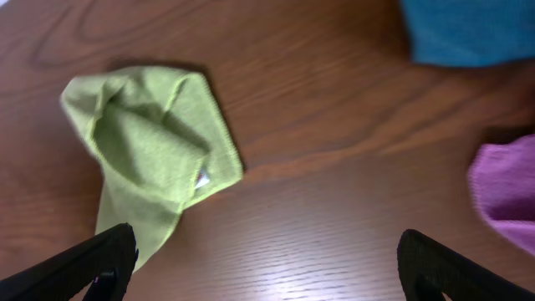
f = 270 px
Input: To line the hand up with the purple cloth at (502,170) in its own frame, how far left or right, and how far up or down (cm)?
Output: 16.9 cm to the right / 2.2 cm down
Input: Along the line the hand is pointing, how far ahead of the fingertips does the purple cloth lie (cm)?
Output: 9.7 cm
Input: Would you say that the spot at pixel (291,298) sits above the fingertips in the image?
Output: no
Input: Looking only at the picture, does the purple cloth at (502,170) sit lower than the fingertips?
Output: no
